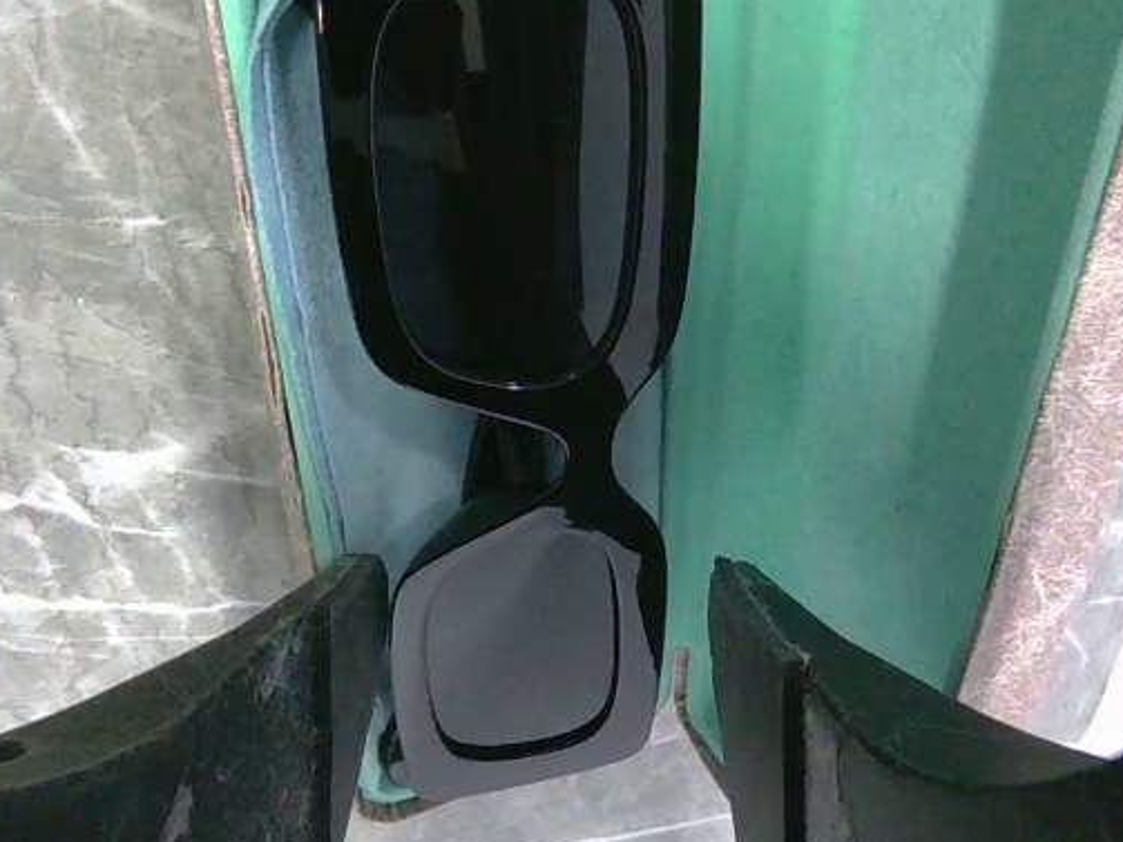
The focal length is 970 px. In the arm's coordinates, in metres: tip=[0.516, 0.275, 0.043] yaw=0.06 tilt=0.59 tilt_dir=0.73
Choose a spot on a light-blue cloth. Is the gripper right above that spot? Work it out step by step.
Light-blue cloth: pixel (380, 438)
Spot straight below the gripper: (547, 579)
Gap right in the image ≈ -0.021 m
Gap up in the image ≈ 0.025 m
Image right, in the arm's axes = (cos(yaw), sin(yaw)) = (cos(0.06), sin(0.06)) = (0.998, 0.060)
Image up, in the arm's axes = (-sin(yaw), cos(yaw)) = (-0.060, 0.998)
Move = gap right * image right + gap up * image up = -0.021 * (0.998, 0.060) + 0.025 * (-0.060, 0.998) = (-0.022, 0.024) m
Target = tip + move = (0.516, 0.275) + (-0.022, 0.024) = (0.494, 0.299) m
Distance to move = sqrt((-0.022)^2 + 0.024^2) = 0.033 m
Lined up (within 0.02 m)? 0.033 >= 0.02, so no
